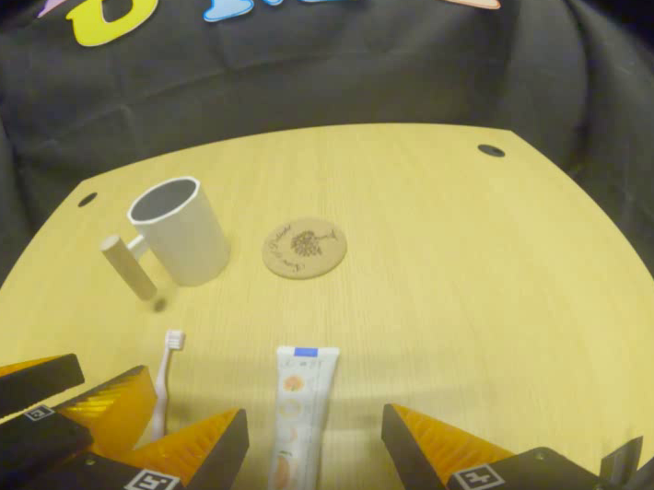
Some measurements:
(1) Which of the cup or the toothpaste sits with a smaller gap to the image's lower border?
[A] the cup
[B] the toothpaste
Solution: B
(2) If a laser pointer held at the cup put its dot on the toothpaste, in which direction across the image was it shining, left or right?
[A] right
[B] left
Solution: A
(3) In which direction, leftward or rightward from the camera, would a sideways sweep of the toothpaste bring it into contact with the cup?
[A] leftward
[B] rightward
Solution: A
